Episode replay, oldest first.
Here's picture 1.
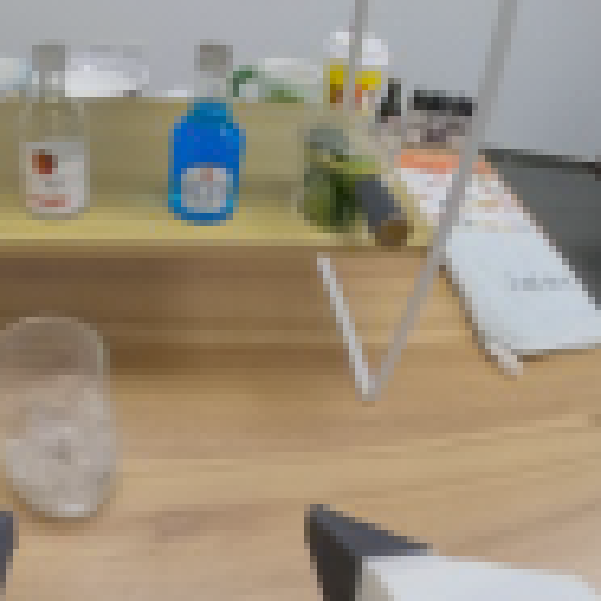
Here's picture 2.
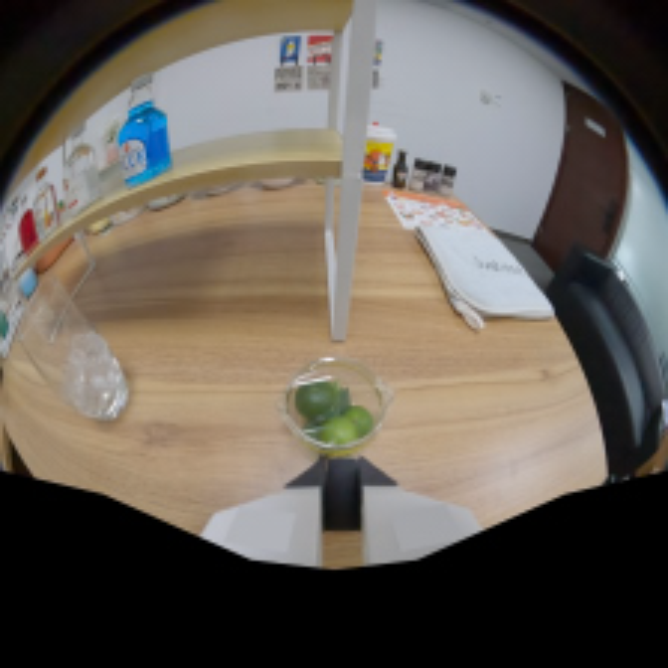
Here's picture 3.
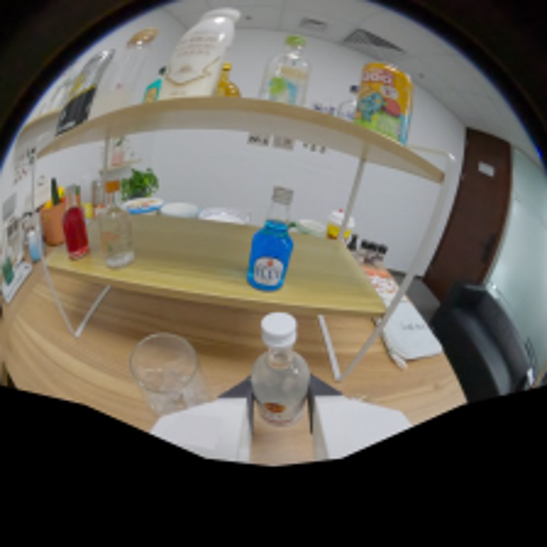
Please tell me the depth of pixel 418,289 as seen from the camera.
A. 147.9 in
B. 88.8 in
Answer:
B
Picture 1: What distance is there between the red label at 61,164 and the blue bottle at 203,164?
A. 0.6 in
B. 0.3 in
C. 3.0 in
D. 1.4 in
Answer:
C
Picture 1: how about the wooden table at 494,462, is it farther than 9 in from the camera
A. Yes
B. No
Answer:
A
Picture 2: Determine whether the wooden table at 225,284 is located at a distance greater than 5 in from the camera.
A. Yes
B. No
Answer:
A
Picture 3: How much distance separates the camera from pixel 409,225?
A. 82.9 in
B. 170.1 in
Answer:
A
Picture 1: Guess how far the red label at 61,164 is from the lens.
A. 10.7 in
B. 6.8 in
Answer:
A
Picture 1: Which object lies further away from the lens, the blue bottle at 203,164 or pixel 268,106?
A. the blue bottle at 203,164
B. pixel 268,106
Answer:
B
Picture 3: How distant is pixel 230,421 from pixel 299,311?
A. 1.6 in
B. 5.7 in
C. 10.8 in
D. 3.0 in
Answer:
B
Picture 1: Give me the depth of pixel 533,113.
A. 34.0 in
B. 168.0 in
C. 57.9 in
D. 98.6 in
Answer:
D
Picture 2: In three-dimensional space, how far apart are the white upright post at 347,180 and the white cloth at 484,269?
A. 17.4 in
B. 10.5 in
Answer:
B
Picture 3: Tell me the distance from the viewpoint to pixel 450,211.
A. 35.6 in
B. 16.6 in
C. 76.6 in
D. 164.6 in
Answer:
C
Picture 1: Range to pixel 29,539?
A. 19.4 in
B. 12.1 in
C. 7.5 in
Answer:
B
